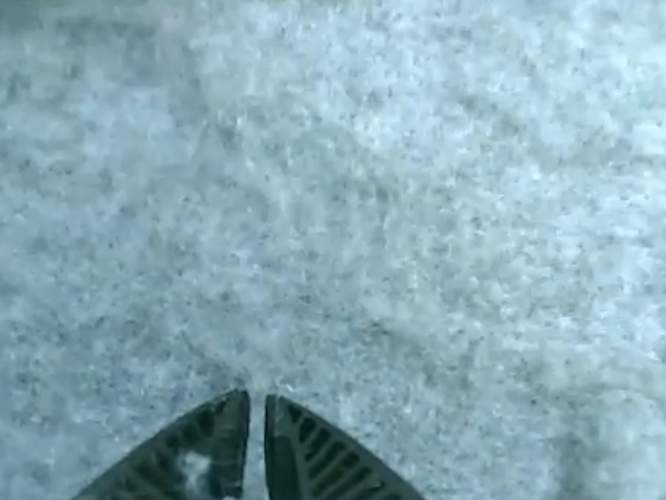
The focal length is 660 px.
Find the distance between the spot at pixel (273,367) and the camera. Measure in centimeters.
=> Somewhere near 13.3 centimeters.
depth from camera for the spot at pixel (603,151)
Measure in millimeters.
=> About 150 millimeters.
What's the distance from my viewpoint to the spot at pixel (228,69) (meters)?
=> 0.144 meters from the camera.
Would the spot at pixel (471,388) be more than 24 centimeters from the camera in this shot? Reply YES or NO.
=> NO
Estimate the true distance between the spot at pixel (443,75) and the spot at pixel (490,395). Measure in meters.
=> It's about 0.070 meters.
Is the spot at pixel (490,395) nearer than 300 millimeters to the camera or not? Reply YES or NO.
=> YES
